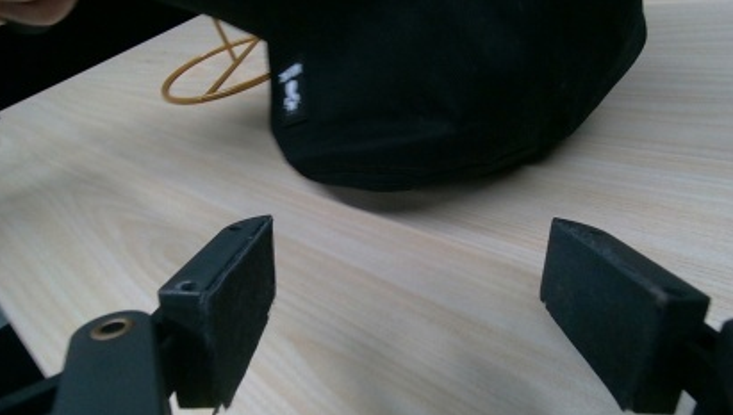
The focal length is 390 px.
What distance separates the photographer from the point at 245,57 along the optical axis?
427mm

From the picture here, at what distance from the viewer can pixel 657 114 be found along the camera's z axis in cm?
19.3

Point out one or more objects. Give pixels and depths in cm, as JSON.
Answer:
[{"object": "hat", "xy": [439, 77], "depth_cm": 14.4}]

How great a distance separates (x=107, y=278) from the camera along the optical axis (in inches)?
7.99

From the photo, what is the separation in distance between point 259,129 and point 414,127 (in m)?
0.167

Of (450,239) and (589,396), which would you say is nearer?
(589,396)

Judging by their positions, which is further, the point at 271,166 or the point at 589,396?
the point at 271,166

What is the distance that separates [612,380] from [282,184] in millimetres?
187

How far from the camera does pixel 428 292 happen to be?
0.149 metres

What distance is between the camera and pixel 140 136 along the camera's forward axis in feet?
1.103

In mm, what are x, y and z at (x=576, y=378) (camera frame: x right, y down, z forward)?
(63, 51, 114)

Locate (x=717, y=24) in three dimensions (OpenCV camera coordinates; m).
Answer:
(0.220, -0.115, 0.241)

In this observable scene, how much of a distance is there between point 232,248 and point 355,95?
0.100 meters

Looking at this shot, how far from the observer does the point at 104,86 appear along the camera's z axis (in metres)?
0.479

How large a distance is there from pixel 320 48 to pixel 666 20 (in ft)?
0.821

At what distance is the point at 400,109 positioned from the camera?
0.155 meters

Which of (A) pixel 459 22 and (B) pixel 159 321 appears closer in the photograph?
(B) pixel 159 321

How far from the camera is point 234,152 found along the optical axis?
0.271m
